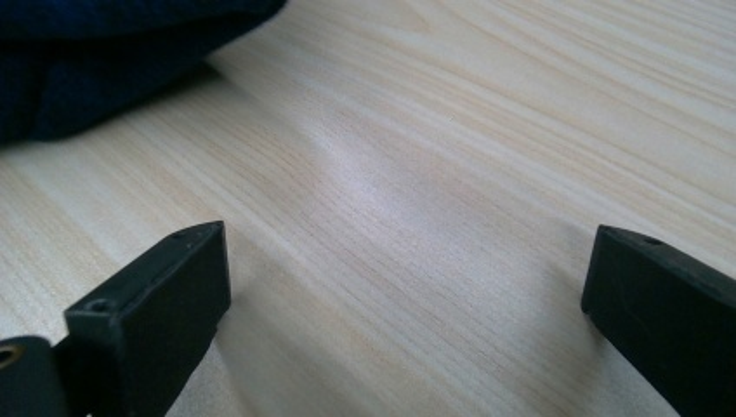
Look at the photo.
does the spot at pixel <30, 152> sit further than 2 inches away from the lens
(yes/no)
yes

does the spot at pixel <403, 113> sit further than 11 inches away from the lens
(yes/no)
no

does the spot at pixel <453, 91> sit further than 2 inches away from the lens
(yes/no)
yes

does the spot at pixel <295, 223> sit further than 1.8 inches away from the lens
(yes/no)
yes

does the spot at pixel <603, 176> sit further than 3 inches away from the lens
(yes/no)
yes

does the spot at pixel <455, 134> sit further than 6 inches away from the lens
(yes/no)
no

